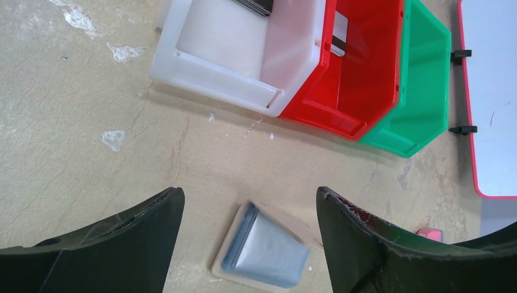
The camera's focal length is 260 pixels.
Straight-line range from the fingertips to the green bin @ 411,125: 0.327m.
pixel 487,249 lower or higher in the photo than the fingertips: Lower.
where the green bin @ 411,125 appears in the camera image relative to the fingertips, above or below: Above.
